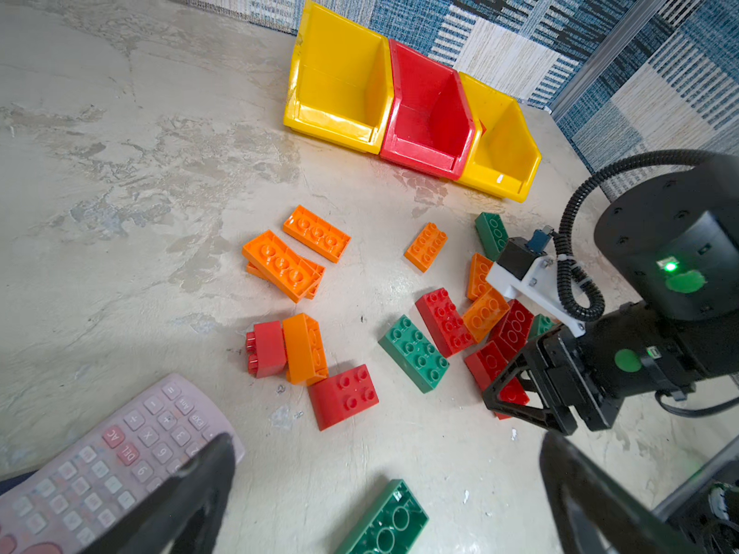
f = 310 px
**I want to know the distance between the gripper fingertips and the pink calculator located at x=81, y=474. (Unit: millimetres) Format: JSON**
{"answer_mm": 190}

